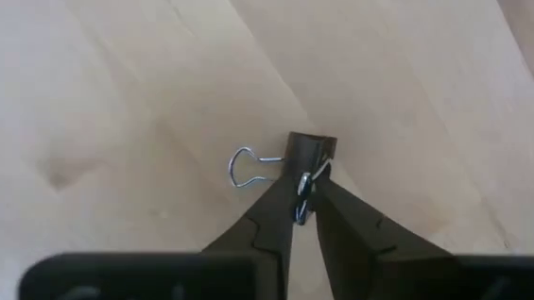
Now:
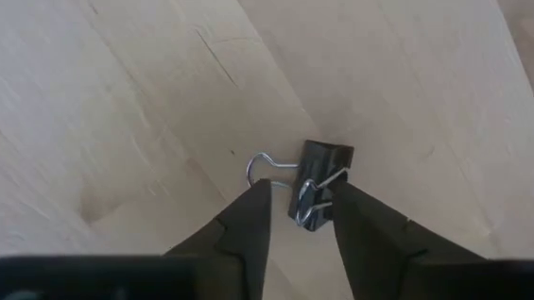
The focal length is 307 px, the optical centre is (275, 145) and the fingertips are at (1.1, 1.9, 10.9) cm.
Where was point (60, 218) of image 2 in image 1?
[26, 179]
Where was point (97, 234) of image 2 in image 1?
[64, 200]
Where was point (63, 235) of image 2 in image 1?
[30, 199]
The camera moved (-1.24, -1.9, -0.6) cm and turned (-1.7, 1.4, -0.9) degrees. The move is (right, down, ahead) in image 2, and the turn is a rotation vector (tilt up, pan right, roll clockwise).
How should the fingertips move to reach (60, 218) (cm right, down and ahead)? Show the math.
In image 1: (26, 179)
Lens distortion: small
Without the rotation = (26, 179) rotated by (1.7, -1.4, 0.9) degrees = (14, 166)
Disparity in y = 166 - 218 = -52 px
Pixels from centre = 166 - 145 = 21 px
Depth = (focal length * move down - pixels from centre * move ahead) / disparity = (307 * (-1.9) - 21 * (-0.6)) / (-52) = (-583.3 - (-12.6)) / (-52) = -570.7 / (-52) = 11.0 cm
Right of the camera = (x - centre x) * depth / focal length = (60 - 275) * 11.0 / 307 = -7.7 cm
Down from the camera = (y - centre y) * depth / focal length = (218 - 145) * 11.0 / 307 = 2.6 cm
Offset = (right, down, depth) - fingertips = (-7.7, 2.6, 11.0) - (1.1, 1.9, 10.9) = (-8.8, 0.7, 0.1) cm
Between the fingers? no
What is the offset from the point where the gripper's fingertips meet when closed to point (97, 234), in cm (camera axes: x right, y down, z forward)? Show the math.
In image 1: (64, 200)
Lens distortion: small
Without the rotation = (64, 200) rotated by (1.7, -1.4, 0.9) degrees = (53, 188)
Disparity in y = 188 - 234 = -46 px
Pixels from centre = 188 - 145 = 43 px
Depth = (focal length * move down - pixels from centre * move ahead) / disparity = (307 * (-1.9) - 43 * (-0.6)) / (-46) = (-583.3 - (-25.8)) / (-46) = -557.5 / (-46) = 12.1 cm
Right of the camera = (x - centre x) * depth / focal length = (97 - 275) * 12.1 / 307 = -7.0 cm
Down from the camera = (y - centre y) * depth / focal length = (234 - 145) * 12.1 / 307 = 3.5 cm
Offset = (right, down, depth) - fingertips = (-7.0, 3.5, 12.1) - (1.1, 1.9, 10.9) = (-8.1, 1.6, 1.2) cm
Between the fingers? no
